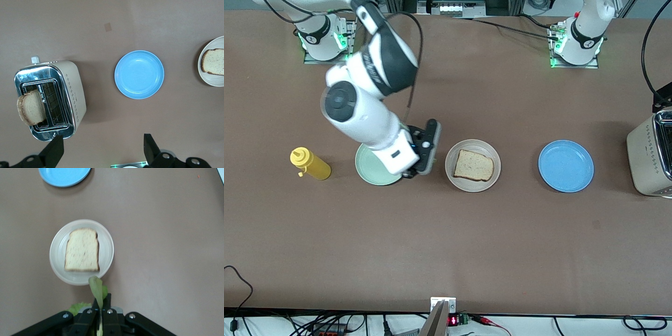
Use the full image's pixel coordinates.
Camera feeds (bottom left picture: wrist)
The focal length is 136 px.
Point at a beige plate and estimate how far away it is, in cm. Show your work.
Position in the image: (106, 257)
Edges: (81, 219), (81, 285)
Size in pixels = 285 − 219 = 66 px
Real size ≈ 20.2 cm
Depth = focal length × real size ÷ size in pixels = 136 × 20.2 ÷ 66 = 41.6 cm
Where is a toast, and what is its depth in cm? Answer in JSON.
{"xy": [83, 255], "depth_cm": 41.1}
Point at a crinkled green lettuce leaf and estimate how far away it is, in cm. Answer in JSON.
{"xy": [96, 291], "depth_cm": 15.2}
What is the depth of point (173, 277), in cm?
39.1
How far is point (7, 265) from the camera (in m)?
0.445
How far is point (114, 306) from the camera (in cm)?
38.9
